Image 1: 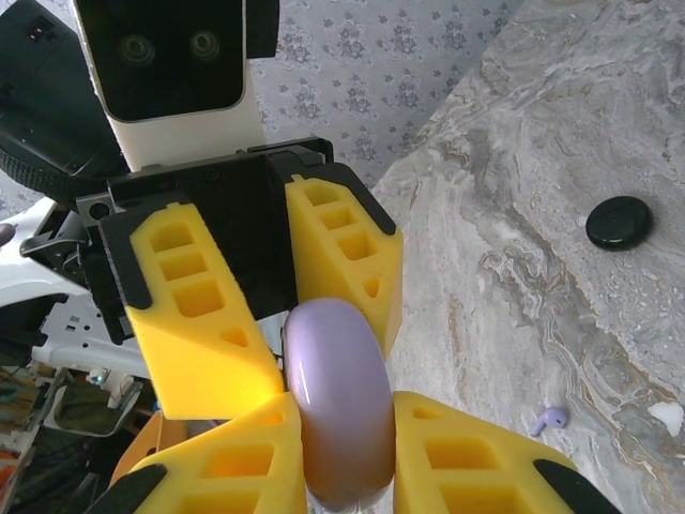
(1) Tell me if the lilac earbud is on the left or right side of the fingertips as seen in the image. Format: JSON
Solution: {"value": "right"}
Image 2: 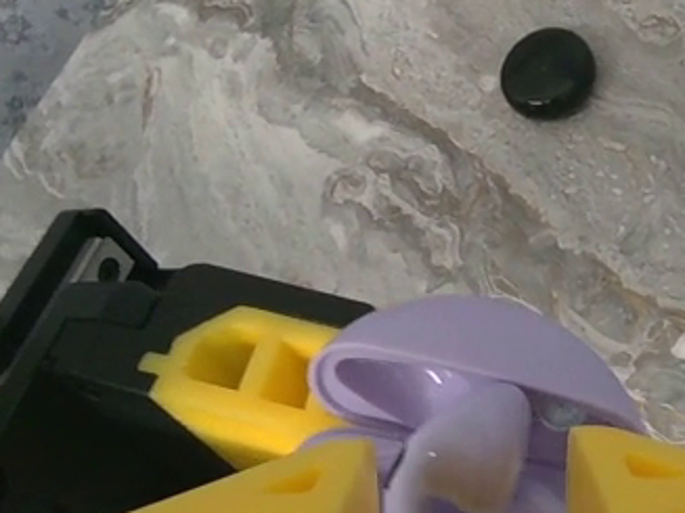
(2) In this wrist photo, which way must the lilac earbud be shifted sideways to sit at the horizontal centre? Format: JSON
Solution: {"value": "left"}
